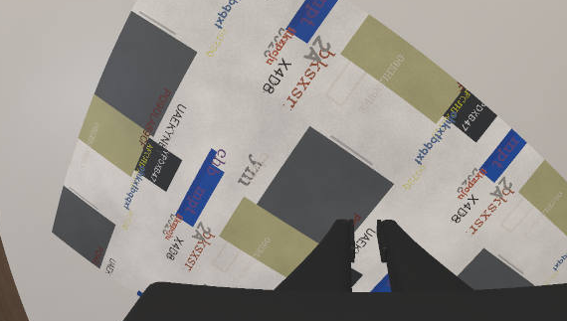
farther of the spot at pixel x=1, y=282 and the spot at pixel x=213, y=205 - the spot at pixel x=1, y=282
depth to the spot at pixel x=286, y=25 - 6.4in
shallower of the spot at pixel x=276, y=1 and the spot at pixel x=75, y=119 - the spot at pixel x=276, y=1
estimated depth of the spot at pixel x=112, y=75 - 7.2in
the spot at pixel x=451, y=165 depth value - 6.7in
